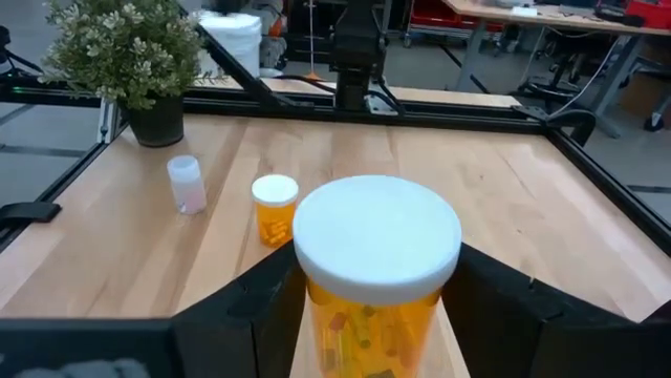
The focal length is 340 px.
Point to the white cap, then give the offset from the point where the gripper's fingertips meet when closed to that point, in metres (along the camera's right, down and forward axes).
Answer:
[379, 236], offset (0.000, -0.007, -0.023)

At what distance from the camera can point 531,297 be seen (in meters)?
0.065

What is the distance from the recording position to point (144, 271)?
32.1cm

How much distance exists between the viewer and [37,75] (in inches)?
22.58

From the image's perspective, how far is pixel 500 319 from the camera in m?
0.070

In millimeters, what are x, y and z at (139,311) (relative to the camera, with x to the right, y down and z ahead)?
(-168, 103, 288)

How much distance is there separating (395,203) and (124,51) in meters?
0.397

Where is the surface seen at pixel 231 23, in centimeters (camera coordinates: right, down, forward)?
(-63.4, -100.2, 202.3)

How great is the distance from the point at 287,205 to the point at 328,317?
0.244 m

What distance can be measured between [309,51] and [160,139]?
3.132 metres

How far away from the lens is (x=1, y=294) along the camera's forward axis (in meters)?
0.291

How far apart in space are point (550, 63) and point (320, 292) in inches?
154.74

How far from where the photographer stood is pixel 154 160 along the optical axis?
1.522 feet

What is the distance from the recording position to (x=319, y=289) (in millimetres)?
84

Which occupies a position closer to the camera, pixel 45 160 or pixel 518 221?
pixel 518 221

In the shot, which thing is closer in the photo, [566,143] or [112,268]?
[112,268]

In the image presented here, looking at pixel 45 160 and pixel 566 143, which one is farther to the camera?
pixel 45 160

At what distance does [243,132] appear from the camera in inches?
21.40
